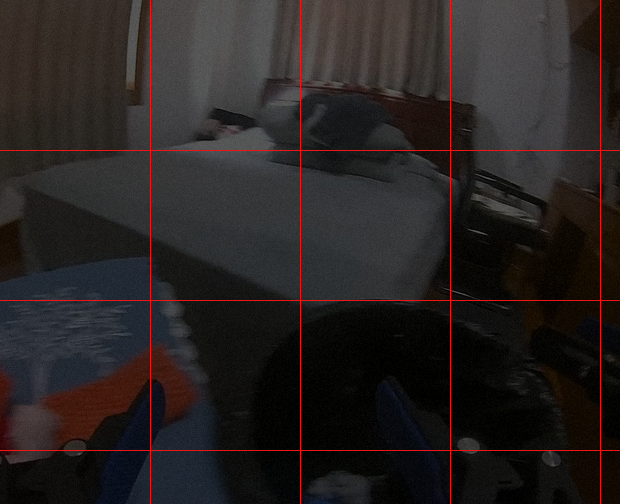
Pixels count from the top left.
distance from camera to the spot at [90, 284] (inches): 13.9
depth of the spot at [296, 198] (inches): 38.2
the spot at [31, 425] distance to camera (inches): 5.1
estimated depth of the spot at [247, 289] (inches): 22.3
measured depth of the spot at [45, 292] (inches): 12.4
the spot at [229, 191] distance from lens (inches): 38.5
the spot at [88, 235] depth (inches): 33.1
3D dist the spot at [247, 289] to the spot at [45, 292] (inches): 13.6
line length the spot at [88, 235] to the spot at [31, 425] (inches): 35.3
